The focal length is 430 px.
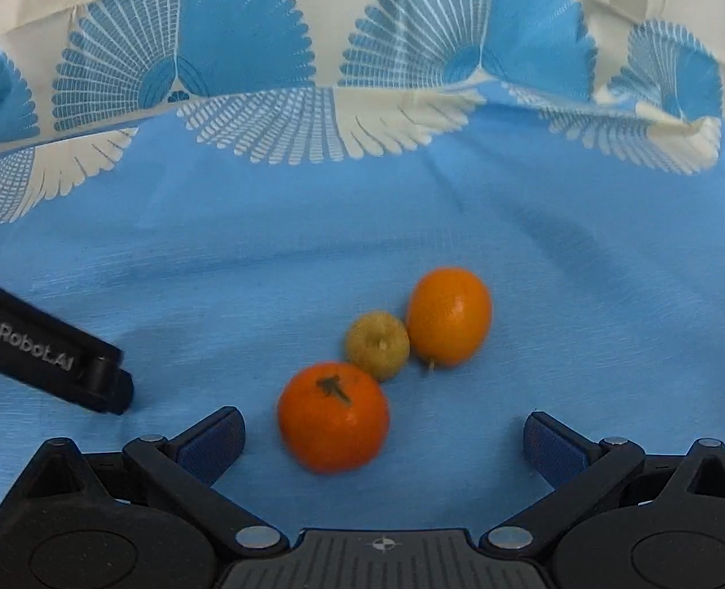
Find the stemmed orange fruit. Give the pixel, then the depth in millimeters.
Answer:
(333,424), 124 millimeters

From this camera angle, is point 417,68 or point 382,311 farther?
point 417,68

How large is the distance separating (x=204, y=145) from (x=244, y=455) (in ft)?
0.812

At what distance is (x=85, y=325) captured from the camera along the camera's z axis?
0.182m

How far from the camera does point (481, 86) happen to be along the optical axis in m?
0.352

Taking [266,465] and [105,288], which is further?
[105,288]

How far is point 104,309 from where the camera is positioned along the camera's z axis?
0.619 ft

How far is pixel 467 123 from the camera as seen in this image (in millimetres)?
316

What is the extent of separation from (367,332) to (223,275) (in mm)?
86

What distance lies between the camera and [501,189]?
242 millimetres

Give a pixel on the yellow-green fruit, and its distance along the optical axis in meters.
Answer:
(378,346), 0.156 meters

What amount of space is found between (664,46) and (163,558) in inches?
23.73

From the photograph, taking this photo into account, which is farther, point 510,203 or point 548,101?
point 548,101

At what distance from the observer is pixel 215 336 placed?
0.175 m

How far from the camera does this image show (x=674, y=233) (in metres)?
0.222

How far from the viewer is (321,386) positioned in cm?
13.1

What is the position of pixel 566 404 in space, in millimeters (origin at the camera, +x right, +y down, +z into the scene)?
(76, 41, 145)

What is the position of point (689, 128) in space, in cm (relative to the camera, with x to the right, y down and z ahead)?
(33.7, -18.0, 32.6)

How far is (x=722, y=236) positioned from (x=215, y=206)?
343 mm
